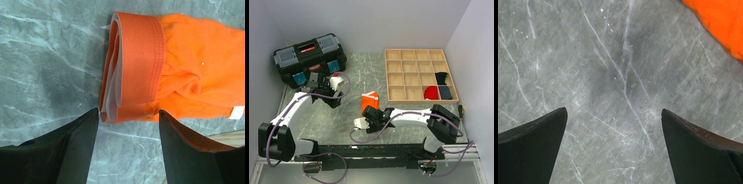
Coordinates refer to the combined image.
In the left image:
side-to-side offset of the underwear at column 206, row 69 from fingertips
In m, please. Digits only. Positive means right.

+0.068

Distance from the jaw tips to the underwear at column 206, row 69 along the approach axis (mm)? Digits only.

25

